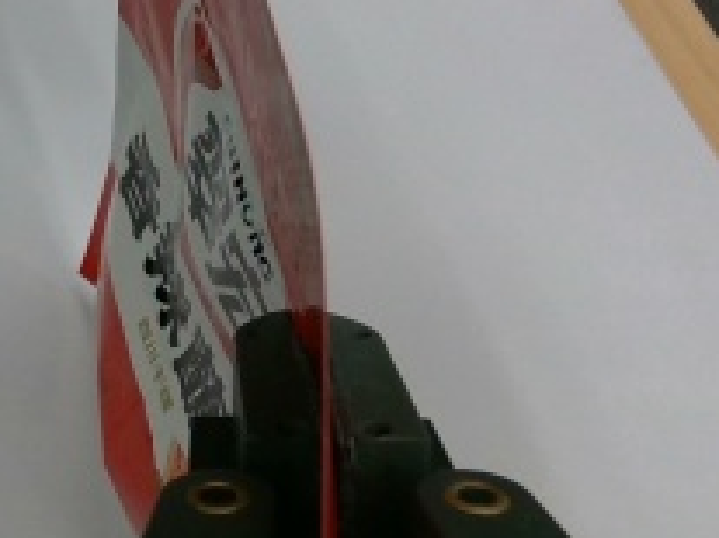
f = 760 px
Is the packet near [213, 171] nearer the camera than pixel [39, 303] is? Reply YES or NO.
YES
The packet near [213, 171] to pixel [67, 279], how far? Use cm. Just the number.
18.4
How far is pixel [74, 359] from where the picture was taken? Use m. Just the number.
0.273
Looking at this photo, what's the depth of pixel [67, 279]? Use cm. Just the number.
28.6
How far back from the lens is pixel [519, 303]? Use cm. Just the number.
36.1
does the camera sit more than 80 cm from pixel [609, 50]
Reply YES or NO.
NO
